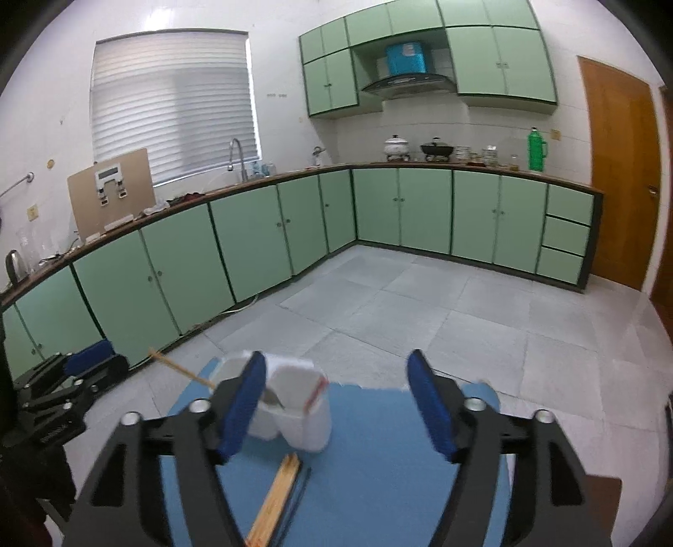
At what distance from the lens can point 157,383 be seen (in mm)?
1047

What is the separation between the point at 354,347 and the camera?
121.5 cm

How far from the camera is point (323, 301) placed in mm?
1623

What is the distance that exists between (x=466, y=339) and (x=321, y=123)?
2.538 m

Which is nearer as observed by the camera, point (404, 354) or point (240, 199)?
point (404, 354)

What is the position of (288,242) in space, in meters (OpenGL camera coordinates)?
(-0.343, 0.310, -1.784)

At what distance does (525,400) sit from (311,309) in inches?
49.40

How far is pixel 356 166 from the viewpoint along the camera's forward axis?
210.6cm

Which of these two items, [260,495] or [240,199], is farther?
[240,199]

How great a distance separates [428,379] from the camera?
9.4 cm

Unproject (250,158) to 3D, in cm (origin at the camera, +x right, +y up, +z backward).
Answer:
(-74.5, 109.7, -193.3)

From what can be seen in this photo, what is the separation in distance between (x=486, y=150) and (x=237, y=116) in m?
1.972

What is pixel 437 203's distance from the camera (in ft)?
5.958

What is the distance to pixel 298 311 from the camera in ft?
5.093

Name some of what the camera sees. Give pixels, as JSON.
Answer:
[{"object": "plain wooden chopstick", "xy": [183, 371]}]

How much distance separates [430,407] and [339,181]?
2.224m

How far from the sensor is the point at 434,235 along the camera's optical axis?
1.961 meters

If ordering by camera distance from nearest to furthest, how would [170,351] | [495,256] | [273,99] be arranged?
[170,351]
[495,256]
[273,99]
